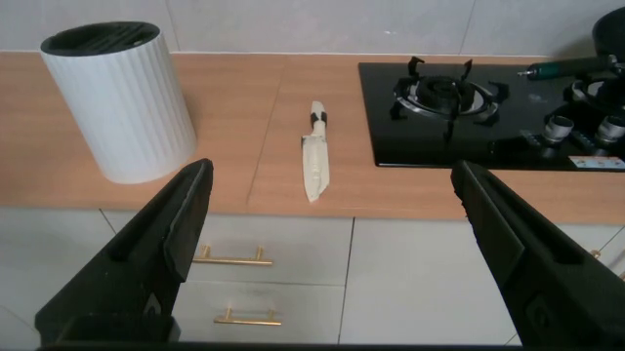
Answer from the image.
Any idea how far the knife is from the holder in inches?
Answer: 11.2 inches
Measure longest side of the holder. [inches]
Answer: 9.2 inches
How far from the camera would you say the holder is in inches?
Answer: 16.0 inches
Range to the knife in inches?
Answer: 20.4 inches
